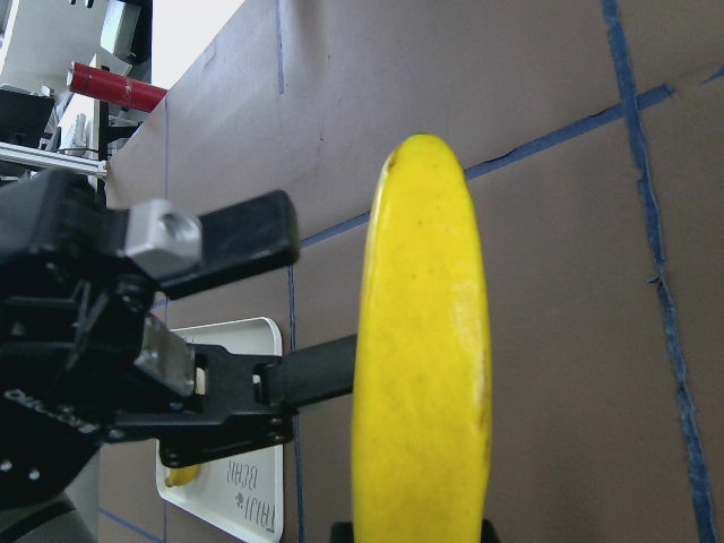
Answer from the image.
Of the spot at (x=195, y=141) and the spot at (x=516, y=113), which has the smaller depth?
Answer: The spot at (x=516, y=113)
What's the extra depth of the spot at (x=114, y=501) beyond the spot at (x=37, y=484)?
Answer: 32.7 in
what is distance between the banana located at (x=424, y=339) and the spot at (x=606, y=48)
Answer: 12.3 in
